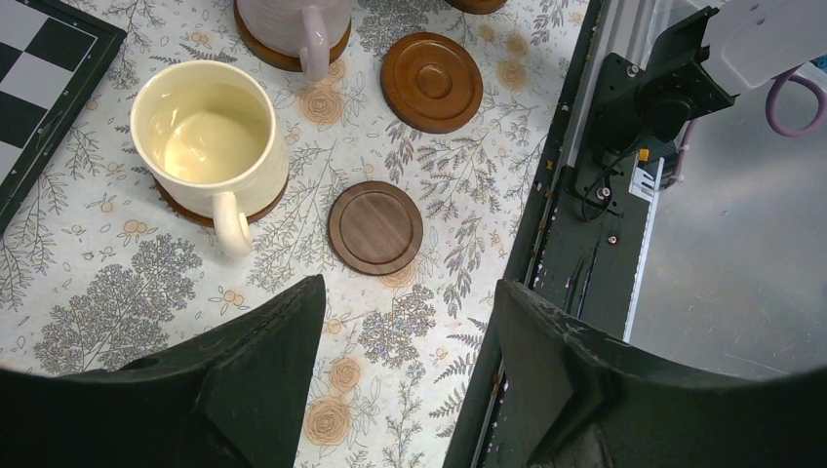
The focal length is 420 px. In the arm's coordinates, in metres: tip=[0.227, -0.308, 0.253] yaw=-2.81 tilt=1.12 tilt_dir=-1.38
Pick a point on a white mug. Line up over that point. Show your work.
White mug: pixel (202, 119)
Spot straight below the gripper: (336, 318)
Error right in the image ≈ -0.122 m
Error up in the image ≈ 0.158 m
Image right, in the arm's axes = (cos(yaw), sin(yaw)) = (cos(-2.81), sin(-2.81)) = (-0.946, -0.326)
Image up, in the arm's axes = (-sin(yaw), cos(yaw)) = (0.326, -0.946)
Move = error right × image right + error up × image up = -0.122 × (-0.946, -0.326) + 0.158 × (0.326, -0.946) = (0.167, -0.110) m
Goal = tip + move = (0.227, -0.308) + (0.167, -0.110) = (0.394, -0.418) m
Distance to move = √(0.167² + (-0.110)²) = 0.200 m
Lined up to begin with (within 0.02 m)? 0.200 ≥ 0.02, so no
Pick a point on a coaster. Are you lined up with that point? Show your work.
Coaster: pixel (432, 78)
Spot straight below the gripper: (336, 318)
Error right in the image ≈ 0.086 m
Error up in the image ≈ 0.247 m
Image right, in the arm's axes = (cos(yaw), sin(yaw)) = (cos(-2.81), sin(-2.81)) = (-0.946, -0.326)
Image up, in the arm's axes = (-sin(yaw), cos(yaw)) = (0.326, -0.946)
Move = error right × image right + error up × image up = 0.086 × (-0.946, -0.326) + 0.247 × (0.326, -0.946) = (-0.001, -0.262) m
Goal = tip + move = (0.227, -0.308) + (-0.001, -0.262) = (0.226, -0.570) m
Distance to move = √((-0.001)² + (-0.262)²) = 0.262 m
Lined up (within 0.02 m)? 0.262 ≥ 0.02, so no
